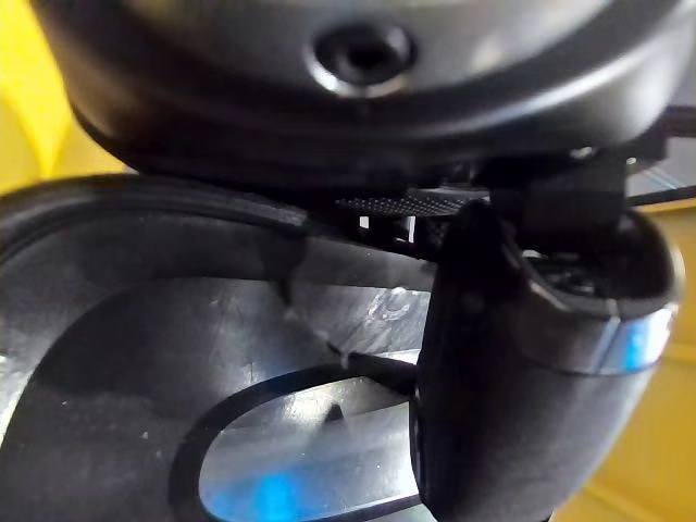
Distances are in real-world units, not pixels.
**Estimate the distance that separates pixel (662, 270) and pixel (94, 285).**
Around 0.098 m.

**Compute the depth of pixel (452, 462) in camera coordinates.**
Its depth is about 0.071 m.

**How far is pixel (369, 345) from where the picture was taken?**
I'd estimate 0.099 m.

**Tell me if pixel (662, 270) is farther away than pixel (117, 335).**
nope

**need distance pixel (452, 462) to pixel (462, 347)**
Best guess: 0.028 m.

